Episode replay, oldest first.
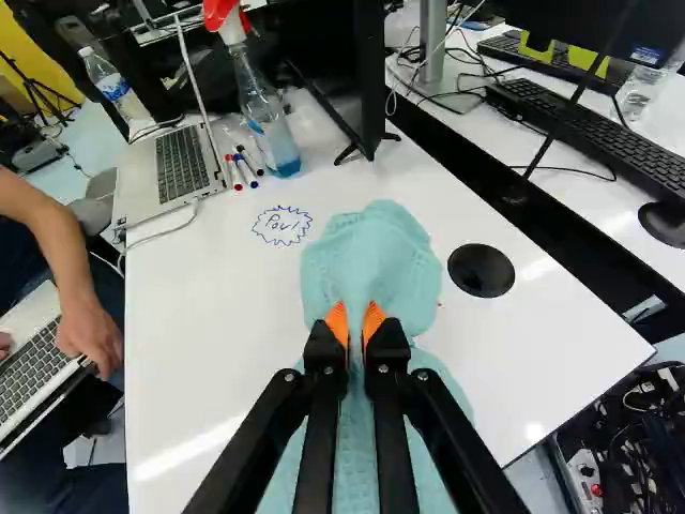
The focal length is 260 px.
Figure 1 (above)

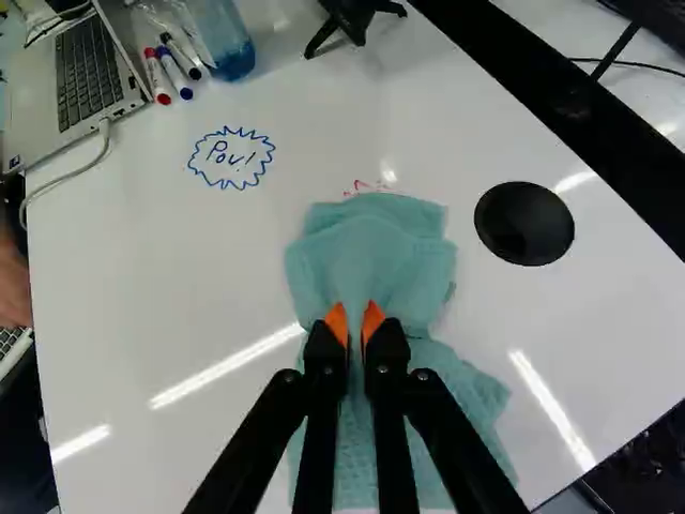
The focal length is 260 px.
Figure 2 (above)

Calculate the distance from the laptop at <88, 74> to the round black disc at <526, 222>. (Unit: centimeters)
63.2 cm

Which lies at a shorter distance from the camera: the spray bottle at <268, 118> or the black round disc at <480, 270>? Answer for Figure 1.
the black round disc

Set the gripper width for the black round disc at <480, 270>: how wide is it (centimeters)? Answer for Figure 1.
9.0 cm

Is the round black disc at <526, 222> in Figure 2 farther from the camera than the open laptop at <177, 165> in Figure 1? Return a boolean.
false

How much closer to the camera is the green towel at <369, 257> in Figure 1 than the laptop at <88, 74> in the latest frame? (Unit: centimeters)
16.7 cm

